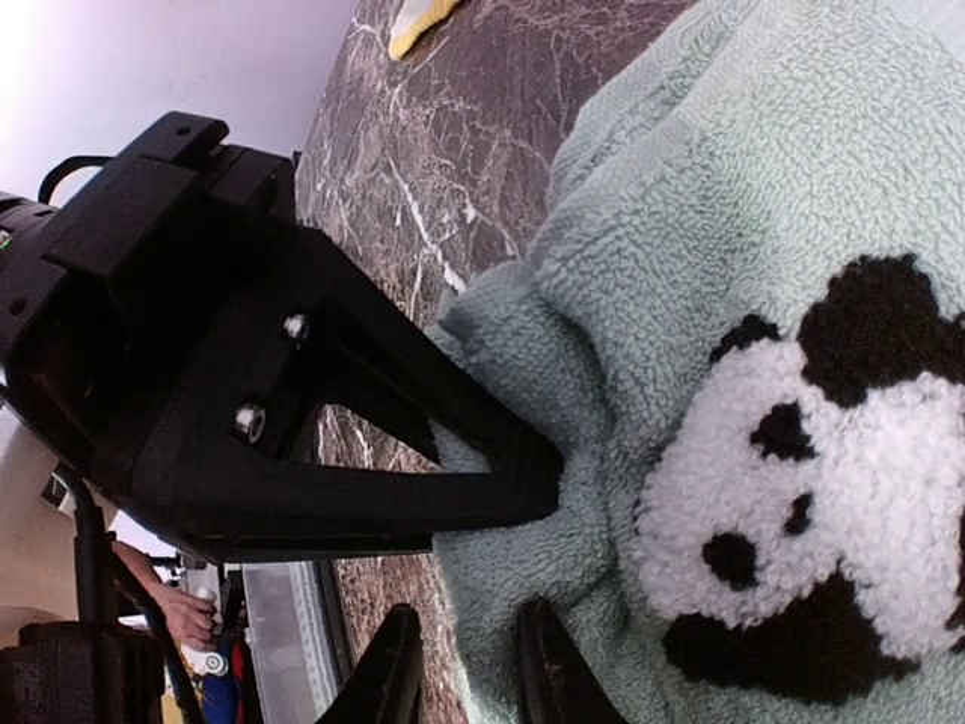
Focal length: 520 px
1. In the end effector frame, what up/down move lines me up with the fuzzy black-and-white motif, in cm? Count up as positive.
3.4
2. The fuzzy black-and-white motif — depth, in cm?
6.6
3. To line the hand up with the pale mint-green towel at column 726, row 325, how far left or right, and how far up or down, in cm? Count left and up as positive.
(-4.5, 5.7)
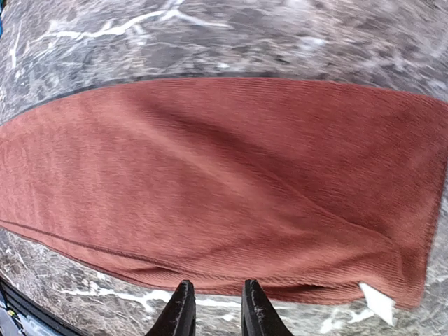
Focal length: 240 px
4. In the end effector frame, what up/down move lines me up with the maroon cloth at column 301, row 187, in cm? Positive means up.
2.0
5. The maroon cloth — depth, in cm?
13.2
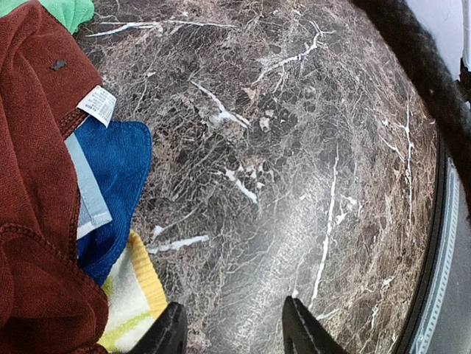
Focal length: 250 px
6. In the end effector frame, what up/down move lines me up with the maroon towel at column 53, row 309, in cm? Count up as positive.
-1.6
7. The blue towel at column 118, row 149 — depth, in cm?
18.7
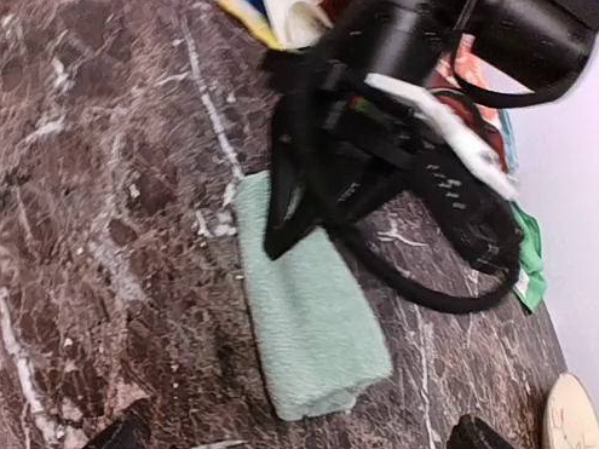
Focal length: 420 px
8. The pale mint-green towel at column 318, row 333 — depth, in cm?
18.4
